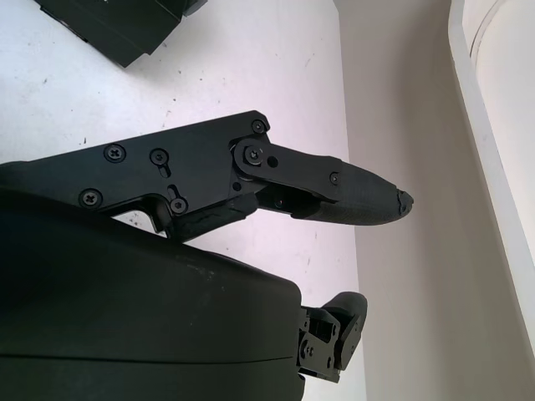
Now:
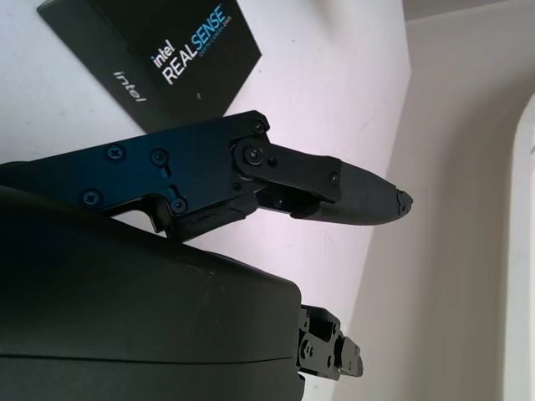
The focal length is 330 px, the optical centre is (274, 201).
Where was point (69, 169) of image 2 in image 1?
on the gripper
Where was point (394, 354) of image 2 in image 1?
[398, 265]
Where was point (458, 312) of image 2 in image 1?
[442, 209]
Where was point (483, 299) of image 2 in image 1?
[459, 190]
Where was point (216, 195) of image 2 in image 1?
on the gripper
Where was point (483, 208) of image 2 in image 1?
[438, 115]
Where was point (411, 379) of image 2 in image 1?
[418, 280]
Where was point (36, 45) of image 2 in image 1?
out of view
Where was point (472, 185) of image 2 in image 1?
[423, 99]
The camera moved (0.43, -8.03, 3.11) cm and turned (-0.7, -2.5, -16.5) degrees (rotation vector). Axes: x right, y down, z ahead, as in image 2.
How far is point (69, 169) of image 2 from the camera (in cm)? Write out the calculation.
Match in image 1: it moves with the camera, so can't triangulate
Depth by eye ~ 6.8 cm
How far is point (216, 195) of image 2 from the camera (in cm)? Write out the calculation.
Match in image 1: it moves with the camera, so can't triangulate
Depth by eye ~ 8.2 cm
